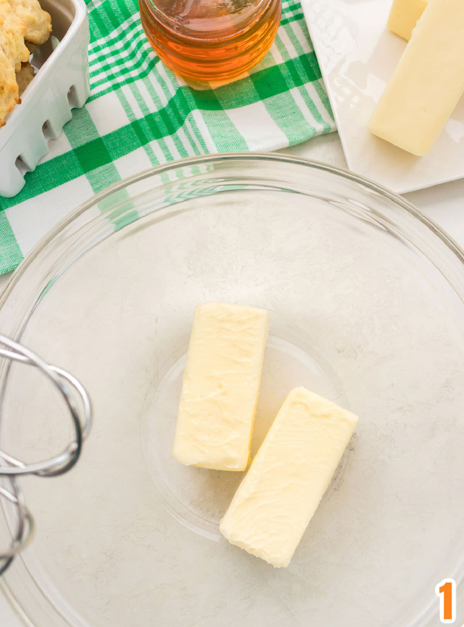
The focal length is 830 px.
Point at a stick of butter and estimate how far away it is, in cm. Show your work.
Location: (289, 477)
Endpoints: (251, 553), (326, 400)
Span in the image = √((326 - 251)² + (553 - 400)²) = 170 px
True span ≈ 8.6 cm
Depth = focal length × true span / span in the image = 830 × 8.6 / 170 = 42.0 cm
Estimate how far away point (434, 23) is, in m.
0.443
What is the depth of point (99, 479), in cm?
45.7
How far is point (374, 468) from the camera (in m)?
0.460
